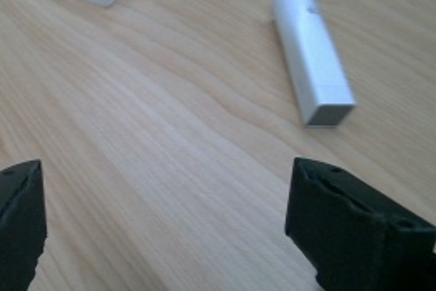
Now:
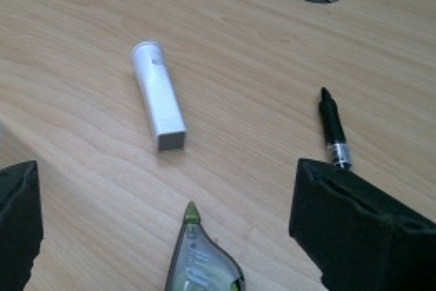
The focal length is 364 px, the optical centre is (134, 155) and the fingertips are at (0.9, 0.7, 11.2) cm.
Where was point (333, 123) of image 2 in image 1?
out of view
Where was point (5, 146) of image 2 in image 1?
[113, 90]
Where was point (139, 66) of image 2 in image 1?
[287, 13]
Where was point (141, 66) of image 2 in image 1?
[290, 13]
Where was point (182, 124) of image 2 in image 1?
[350, 95]
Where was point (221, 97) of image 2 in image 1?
[381, 68]
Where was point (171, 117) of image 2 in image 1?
[333, 85]
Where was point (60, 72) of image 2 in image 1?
[177, 9]
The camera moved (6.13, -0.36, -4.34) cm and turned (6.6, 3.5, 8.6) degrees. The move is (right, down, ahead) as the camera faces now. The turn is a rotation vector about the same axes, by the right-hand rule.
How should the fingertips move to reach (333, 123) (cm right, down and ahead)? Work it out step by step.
Match in image 1: out of view, so can't triangulate
Depth ≈ 24.2 cm
Right of the camera = (x - centre x) × depth / focal length = (333 - 134) × 24.2 / 364 = 13.2 cm
Down from the camera = (y - centre y) × depth / focal length = (123 - 155) × 24.2 / 364 = -2.1 cm
Offset = (right, down, depth) - fingertips = (13.2, -2.1, 24.2) - (0.9, 0.7, 11.2) = (12.3, -2.8, 13.0) cm
Between the fingers? no
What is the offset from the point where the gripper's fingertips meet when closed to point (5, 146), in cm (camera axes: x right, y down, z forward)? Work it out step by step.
Match in image 1: (113, 90)
Lens distortion: small
With the camera's turn undone = (113, 90) rotated by (-6.6, -3.5, -8.6) degrees = (85, 138)
Disparity in x = 85 - 5 = 80 px
Pixels from centre = 85 - 134 = -49 px
Depth = (focal length × move right - pixels from centre × move ahead) / disparity = (364 × 6.13 - (-49) × (-4.34)) / 80 = (2231.32 - 212.66) / 80 = 2018.66 / 80 = 25.2 cm
Right of the camera = (x - centre x) × depth / focal length = (5 - 134) × 25.2 / 364 = -8.9 cm
Down from the camera = (y - centre y) × depth / focal length = (146 - 155) × 25.2 / 364 = -0.6 cm
Offset = (right, down, depth) - fingertips = (-8.9, -0.6, 25.2) - (0.9, 0.7, 11.2) = (-9.8, -1.3, 14.0) cm
Between the fingers? no
